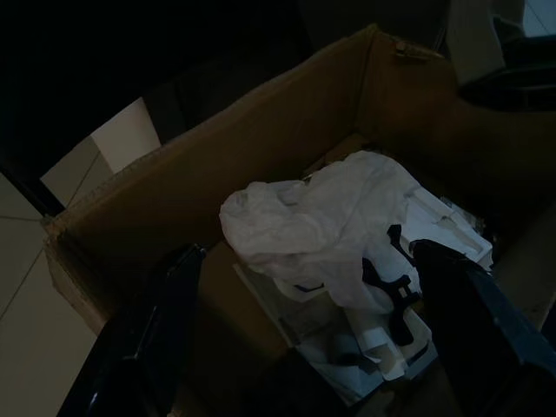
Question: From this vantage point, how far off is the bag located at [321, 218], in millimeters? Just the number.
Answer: 336

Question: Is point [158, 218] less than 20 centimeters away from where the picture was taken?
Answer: No

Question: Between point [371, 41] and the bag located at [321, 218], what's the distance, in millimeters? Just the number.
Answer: 281

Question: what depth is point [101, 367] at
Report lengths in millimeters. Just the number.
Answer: 65

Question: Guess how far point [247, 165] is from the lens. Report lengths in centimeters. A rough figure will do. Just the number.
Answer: 42

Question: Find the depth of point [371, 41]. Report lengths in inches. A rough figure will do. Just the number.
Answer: 19

